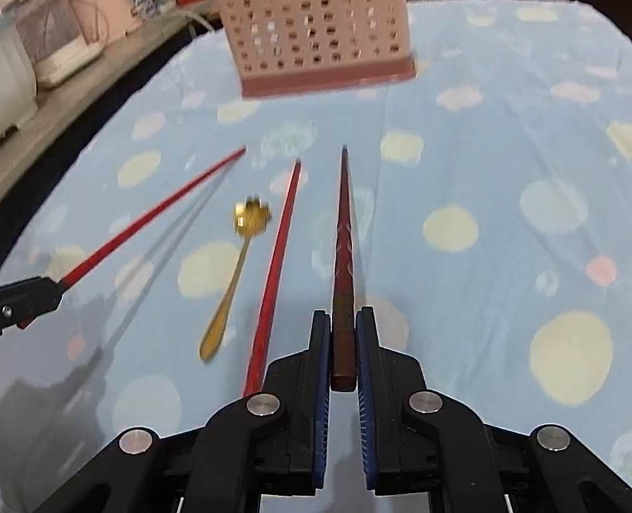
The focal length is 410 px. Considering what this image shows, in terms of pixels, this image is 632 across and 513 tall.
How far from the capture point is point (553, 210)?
0.225m

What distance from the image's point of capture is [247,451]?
0.067m

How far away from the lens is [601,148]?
0.244 m

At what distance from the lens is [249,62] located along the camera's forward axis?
0.386 metres

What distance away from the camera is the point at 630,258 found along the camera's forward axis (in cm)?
18.7

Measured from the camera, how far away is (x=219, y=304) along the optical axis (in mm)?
247

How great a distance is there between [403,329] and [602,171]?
18.2cm

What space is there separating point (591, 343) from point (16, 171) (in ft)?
1.922

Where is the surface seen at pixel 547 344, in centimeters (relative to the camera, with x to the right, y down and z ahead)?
(11.2, 4.5, 17.6)

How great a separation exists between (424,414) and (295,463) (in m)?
0.026

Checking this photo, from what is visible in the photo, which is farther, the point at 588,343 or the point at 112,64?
the point at 112,64

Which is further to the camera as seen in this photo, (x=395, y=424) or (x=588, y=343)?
(x=588, y=343)

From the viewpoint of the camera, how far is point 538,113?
28.4 centimetres

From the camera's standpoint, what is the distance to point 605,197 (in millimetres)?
218

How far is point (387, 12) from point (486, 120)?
5.55 inches

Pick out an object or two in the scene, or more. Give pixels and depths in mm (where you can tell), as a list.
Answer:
- basket (315, 24): 342 mm
- dark red chopstick (343, 234)

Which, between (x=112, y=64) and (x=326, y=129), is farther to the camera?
(x=112, y=64)

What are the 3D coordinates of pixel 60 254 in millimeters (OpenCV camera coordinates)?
(-234, 3, 324)
